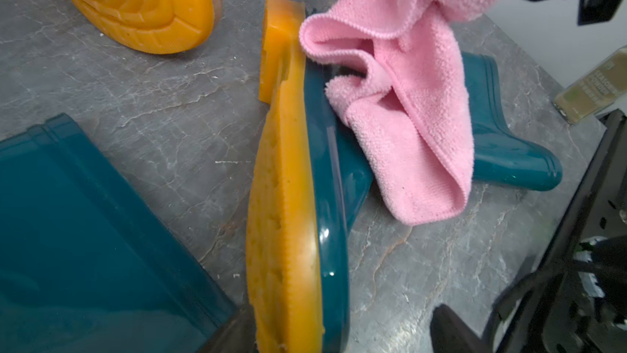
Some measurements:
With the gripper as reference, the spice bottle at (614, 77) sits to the right.
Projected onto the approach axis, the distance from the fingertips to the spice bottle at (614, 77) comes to 240 millimetres.
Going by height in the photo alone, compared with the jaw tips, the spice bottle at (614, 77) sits higher.
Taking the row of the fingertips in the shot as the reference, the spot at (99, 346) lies below it.
